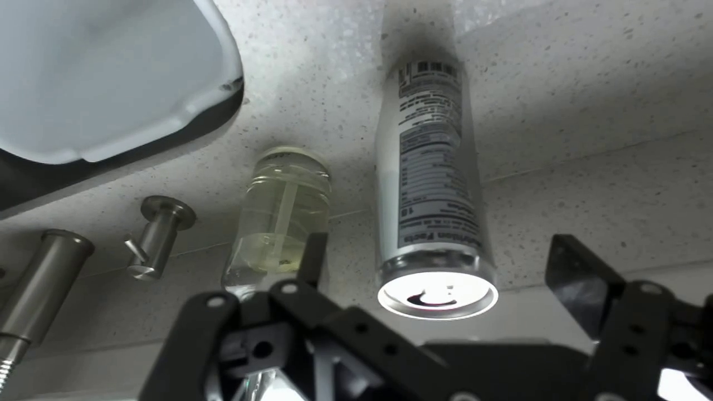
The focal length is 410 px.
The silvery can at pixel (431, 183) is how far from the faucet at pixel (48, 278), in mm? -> That's roughly 449 millimetres.
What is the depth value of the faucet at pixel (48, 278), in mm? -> It's about 438 millimetres away.
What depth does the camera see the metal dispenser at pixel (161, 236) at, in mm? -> The metal dispenser at pixel (161, 236) sits about 393 millimetres away.
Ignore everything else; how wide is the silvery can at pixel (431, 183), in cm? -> About 5.5 centimetres across.
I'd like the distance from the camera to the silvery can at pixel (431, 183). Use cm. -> Roughly 19.7 centimetres from the viewpoint.
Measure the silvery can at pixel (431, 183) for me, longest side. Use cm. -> Probably 15.6 centimetres.
